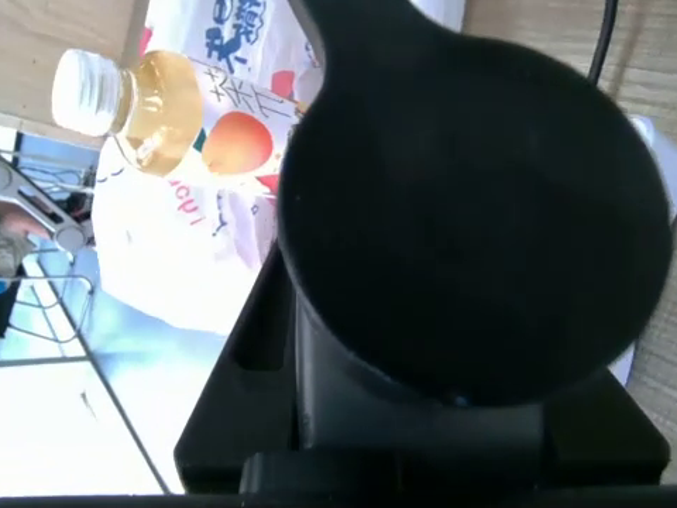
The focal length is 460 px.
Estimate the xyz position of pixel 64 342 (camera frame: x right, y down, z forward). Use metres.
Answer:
(-1.695, 0.545, 2.854)

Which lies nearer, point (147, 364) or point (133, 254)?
point (133, 254)

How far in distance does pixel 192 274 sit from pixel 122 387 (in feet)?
8.00

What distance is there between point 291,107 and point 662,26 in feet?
0.67

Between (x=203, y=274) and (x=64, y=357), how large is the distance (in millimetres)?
2879

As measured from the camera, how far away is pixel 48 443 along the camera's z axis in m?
2.43

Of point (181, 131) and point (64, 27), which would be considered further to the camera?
point (64, 27)

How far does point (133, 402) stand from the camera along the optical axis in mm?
2338

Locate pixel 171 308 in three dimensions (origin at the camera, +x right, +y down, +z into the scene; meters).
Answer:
(-0.118, 0.038, 0.328)

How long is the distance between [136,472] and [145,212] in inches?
92.86

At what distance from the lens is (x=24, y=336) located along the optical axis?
111.44 inches

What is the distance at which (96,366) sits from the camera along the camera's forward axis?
2698 millimetres

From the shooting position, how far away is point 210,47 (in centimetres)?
33.0

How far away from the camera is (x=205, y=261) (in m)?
0.36

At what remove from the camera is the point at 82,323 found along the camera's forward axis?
9.709ft

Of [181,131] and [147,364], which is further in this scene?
[147,364]

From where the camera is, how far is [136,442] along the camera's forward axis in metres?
2.28

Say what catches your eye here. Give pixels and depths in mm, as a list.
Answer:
- bottle (148, 98): 242 mm
